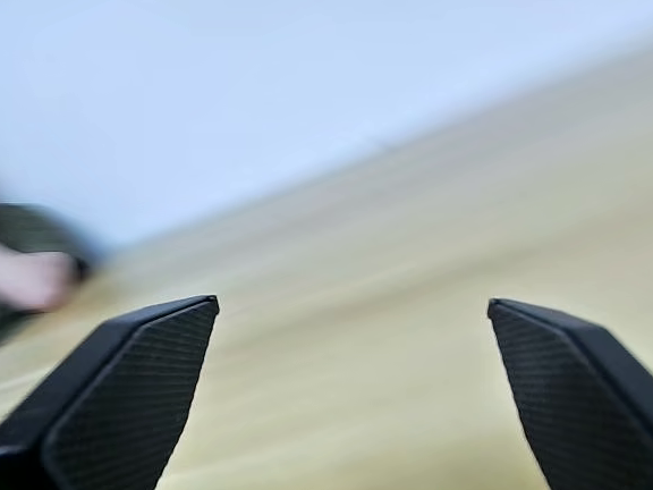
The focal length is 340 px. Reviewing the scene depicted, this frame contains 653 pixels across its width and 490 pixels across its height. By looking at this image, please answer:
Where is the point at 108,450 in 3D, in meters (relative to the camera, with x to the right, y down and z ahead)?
(-0.036, 0.034, 0.055)

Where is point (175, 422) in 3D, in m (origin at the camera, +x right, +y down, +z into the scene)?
(-0.034, 0.040, 0.077)

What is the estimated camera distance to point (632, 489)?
1.79 inches

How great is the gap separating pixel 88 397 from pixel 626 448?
0.082m

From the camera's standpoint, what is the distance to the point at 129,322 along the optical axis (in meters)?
0.068

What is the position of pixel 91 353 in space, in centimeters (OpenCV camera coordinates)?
(-4.1, 1.9, 6.0)

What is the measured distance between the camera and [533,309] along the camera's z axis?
0.081 metres

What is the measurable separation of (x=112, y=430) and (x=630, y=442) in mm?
82

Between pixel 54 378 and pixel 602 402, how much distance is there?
3.50 inches

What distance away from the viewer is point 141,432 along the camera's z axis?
0.210ft

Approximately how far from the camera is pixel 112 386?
0.058 meters

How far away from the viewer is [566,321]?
0.069 m

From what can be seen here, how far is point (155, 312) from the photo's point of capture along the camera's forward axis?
0.243ft

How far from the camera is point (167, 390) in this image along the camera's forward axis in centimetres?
7.4

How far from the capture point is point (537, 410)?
0.071m
